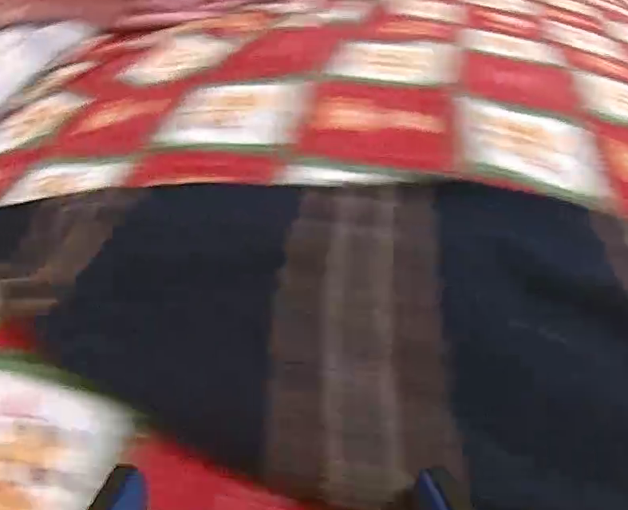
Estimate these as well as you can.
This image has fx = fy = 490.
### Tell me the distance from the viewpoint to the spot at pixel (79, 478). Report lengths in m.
0.134

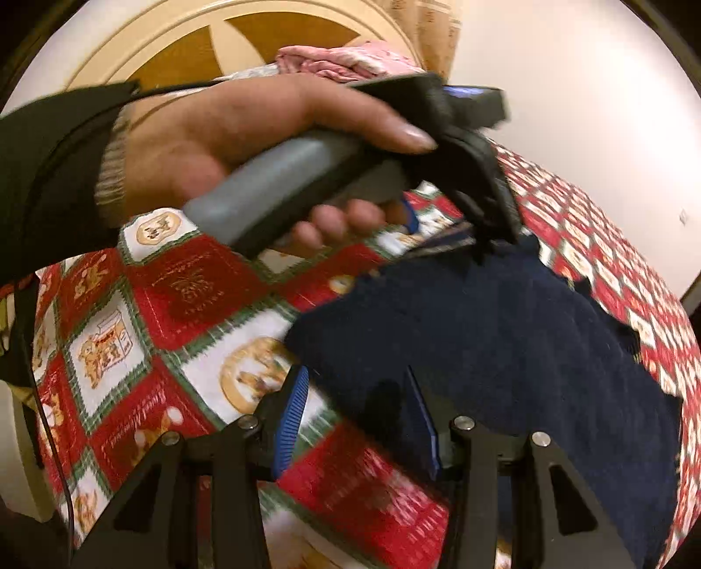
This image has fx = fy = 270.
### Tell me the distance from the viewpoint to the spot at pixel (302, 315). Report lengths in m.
0.157

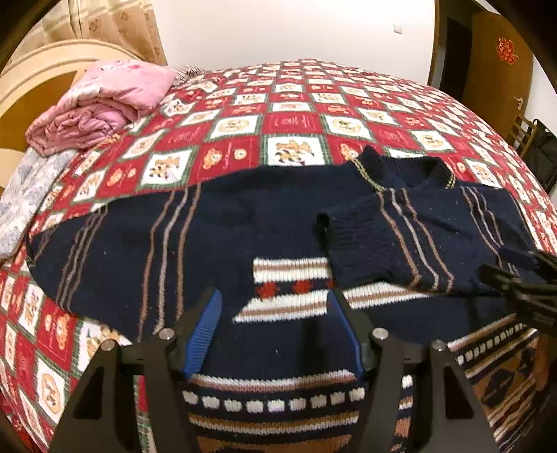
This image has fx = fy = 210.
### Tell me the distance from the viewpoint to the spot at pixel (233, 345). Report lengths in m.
0.126

